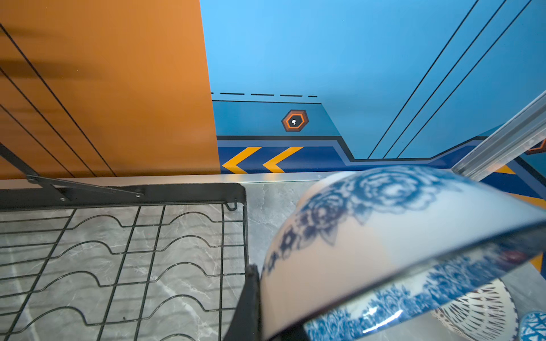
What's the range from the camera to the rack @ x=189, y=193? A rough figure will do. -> 297mm.
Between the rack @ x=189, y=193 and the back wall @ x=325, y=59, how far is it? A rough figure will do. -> 267mm.
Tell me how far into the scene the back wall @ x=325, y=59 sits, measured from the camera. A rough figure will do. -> 258mm.
